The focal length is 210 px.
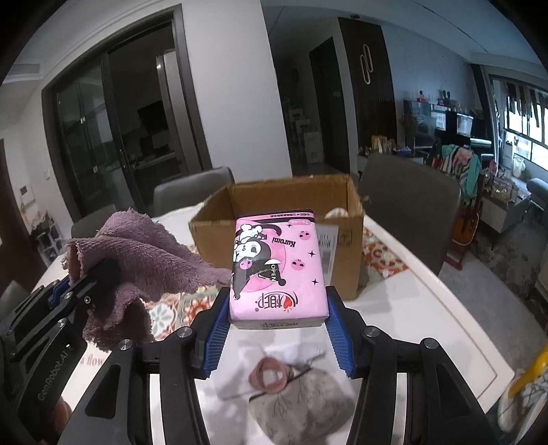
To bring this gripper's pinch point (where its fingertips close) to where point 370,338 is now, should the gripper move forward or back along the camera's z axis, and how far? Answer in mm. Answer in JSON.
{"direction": "back", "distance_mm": 61}

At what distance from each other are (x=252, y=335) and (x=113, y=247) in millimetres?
230

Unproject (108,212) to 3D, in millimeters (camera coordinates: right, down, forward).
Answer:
(-776, -111, 744)

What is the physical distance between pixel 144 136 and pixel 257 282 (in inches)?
158.08

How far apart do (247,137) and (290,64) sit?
123.93 inches

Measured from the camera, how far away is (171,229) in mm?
633

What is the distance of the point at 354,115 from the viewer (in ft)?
7.165

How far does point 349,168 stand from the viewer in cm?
281.9

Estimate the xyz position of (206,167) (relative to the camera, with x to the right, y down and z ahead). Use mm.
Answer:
(-528, -516, 1473)

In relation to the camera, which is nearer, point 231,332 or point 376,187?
point 231,332

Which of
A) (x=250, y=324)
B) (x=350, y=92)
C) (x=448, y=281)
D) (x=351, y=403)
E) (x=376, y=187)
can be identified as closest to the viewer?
(x=250, y=324)

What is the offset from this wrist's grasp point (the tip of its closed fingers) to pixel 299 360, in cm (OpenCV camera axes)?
(2.7, 12.0, 10.2)

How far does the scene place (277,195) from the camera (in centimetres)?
37.9

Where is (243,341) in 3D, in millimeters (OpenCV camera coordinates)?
(-49, 152, 275)

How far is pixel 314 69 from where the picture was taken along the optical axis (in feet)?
8.695

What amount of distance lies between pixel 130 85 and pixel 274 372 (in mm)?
4231

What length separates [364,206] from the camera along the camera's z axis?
0.607 metres

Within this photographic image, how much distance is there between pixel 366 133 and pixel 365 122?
0.478 feet

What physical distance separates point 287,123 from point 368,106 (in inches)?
71.21

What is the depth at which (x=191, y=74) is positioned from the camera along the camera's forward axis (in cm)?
107.7

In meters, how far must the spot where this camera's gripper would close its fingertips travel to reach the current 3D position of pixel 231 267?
0.187

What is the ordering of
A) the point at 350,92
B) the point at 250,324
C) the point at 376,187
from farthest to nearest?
the point at 350,92
the point at 376,187
the point at 250,324

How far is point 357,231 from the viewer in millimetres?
229

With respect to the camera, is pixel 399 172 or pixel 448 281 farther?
pixel 448 281

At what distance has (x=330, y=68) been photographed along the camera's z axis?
2.242 m

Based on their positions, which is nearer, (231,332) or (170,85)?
(231,332)

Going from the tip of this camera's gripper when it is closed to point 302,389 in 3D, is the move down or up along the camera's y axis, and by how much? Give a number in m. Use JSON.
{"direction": "down", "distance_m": 0.140}
